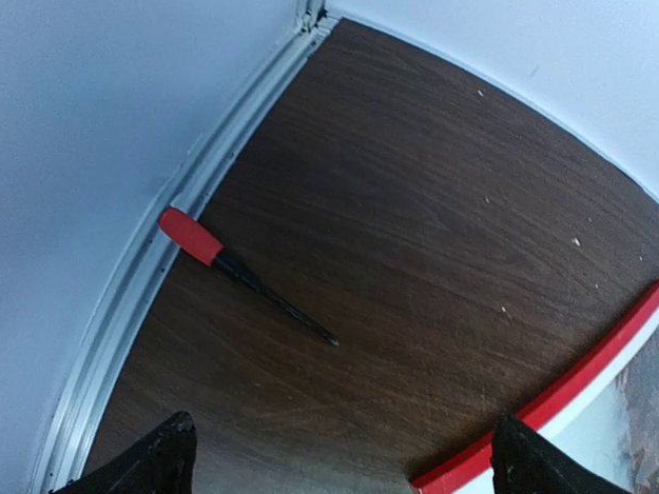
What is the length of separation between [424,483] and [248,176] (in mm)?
292

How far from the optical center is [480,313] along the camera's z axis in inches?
11.31

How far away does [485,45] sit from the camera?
38.2 cm

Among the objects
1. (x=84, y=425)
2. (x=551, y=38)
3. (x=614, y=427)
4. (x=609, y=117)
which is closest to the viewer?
(x=84, y=425)

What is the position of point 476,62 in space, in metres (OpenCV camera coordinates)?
(0.195, -0.250, 0.407)

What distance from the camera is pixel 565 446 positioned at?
0.245m

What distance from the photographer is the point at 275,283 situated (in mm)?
271

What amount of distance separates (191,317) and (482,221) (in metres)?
0.273

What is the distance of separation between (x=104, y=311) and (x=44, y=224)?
0.108 m

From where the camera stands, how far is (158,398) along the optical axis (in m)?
0.228

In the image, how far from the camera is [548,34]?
324 millimetres

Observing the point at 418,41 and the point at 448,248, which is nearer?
the point at 448,248

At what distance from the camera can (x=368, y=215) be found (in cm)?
30.3

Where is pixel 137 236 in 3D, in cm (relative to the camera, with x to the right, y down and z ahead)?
(-15.9, -0.9, 26.5)

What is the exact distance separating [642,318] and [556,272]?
0.148 metres

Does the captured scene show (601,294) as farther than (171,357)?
Yes

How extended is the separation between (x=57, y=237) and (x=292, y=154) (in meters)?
0.208

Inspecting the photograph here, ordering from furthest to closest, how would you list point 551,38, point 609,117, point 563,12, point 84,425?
1. point 609,117
2. point 551,38
3. point 563,12
4. point 84,425

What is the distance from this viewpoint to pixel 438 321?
280 mm

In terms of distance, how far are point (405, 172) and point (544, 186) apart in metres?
0.177

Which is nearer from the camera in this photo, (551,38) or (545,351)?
(545,351)

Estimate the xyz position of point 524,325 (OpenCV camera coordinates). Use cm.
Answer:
(18.1, 7.3, 29.0)

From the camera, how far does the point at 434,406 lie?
0.255 m
